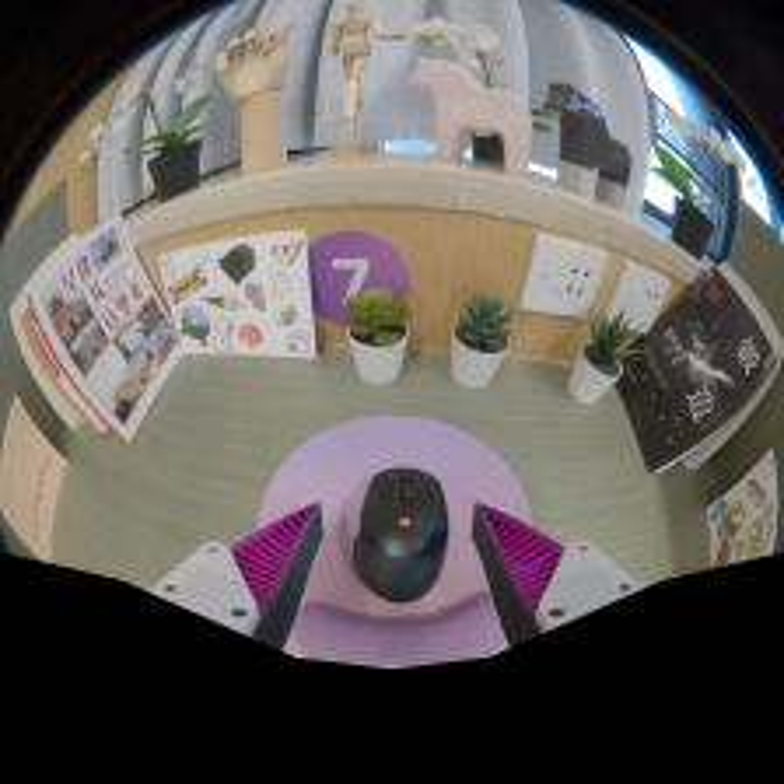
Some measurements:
Query: Based on the image, is the potted plant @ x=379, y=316 less than 4 centimetres across? True or false?
Result: false
Query: the move from the wooden hand model @ x=264, y=145 to the black computer mouse @ x=404, y=526 in camera left/right, up/down, forward/back? In cm, please.
Result: right by 15.0 centimetres, down by 36.3 centimetres, back by 4.0 centimetres
Query: Relative to the wooden hand model @ x=264, y=145, where is the potted plant @ x=379, y=316 along the camera's left/right, up/down and forward/back axes? In cm, please.
Result: right by 13.1 centimetres, down by 20.4 centimetres, forward by 5.1 centimetres
